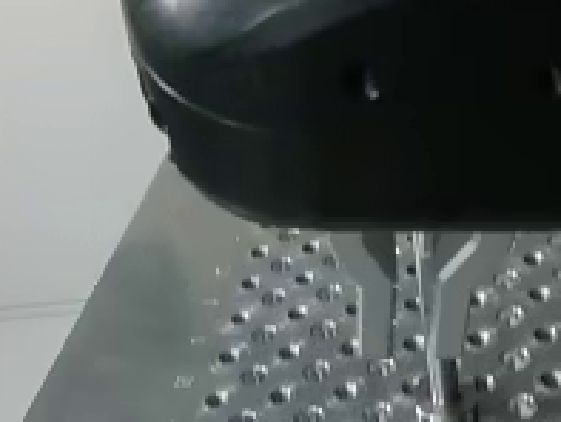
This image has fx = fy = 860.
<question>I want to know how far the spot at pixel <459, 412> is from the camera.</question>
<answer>22.9 cm</answer>
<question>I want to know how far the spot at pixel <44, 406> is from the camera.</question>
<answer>27.7 cm</answer>
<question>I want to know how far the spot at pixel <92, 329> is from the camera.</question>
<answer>30.9 cm</answer>
